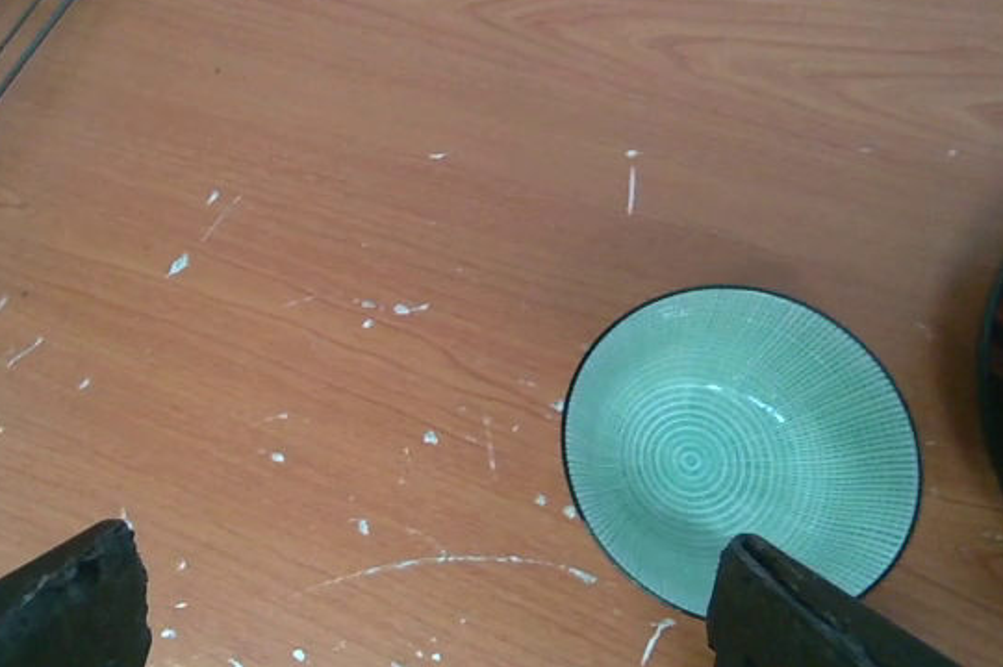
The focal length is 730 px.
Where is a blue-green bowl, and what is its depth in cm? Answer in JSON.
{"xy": [736, 447], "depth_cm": 27.8}
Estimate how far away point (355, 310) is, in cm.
33.3
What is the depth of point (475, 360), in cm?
31.8
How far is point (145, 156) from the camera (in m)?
0.376
